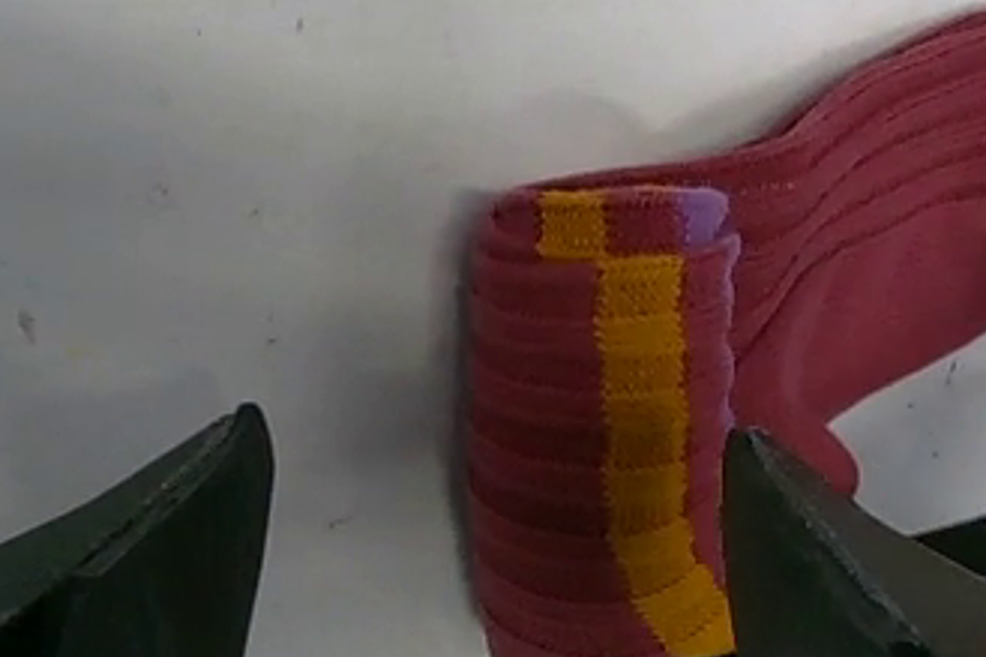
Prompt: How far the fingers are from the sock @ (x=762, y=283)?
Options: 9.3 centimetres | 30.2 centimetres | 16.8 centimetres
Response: 9.3 centimetres

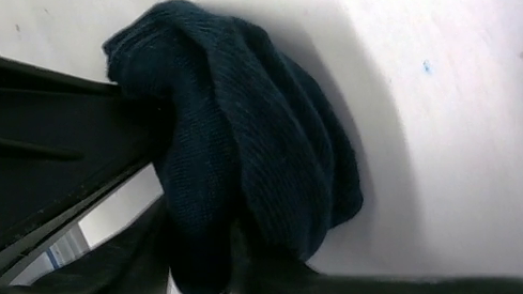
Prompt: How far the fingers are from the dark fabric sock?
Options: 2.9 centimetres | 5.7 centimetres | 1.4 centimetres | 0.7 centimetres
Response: 5.7 centimetres

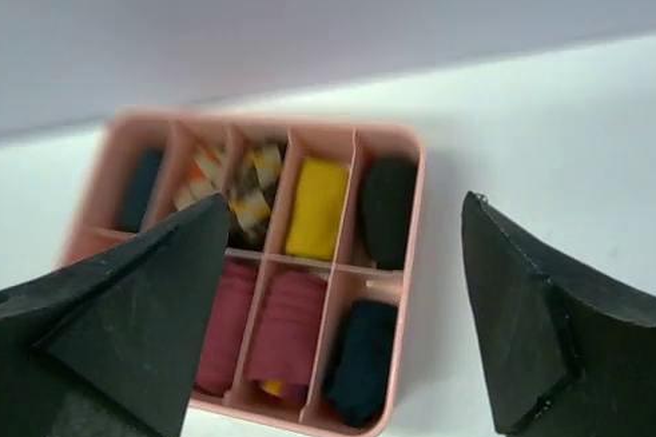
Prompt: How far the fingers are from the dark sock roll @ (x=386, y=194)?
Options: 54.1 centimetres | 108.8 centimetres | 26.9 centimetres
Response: 26.9 centimetres

